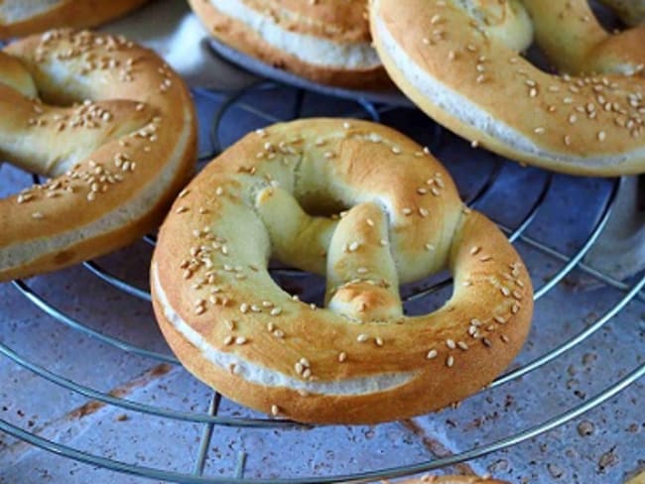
Input: Tell me how far into the scene the pretzel loop located at (362, 262) sits, measured from the camera. Use centimeters. Number only.
Output: 42.7
Input: Tell me how far into the scene the point at (12, 235) sits, measured from the camera. Use centimeters. Number only.
Output: 44.3
Input: Tell me how far into the scene the point at (605, 60) sits, measured from the camera. Use centimeters. Number only.
Output: 49.1
Input: Tell me how far into the scene the point at (392, 242) sits, measured from the camera. Use centimeters. Number only.
Output: 44.0
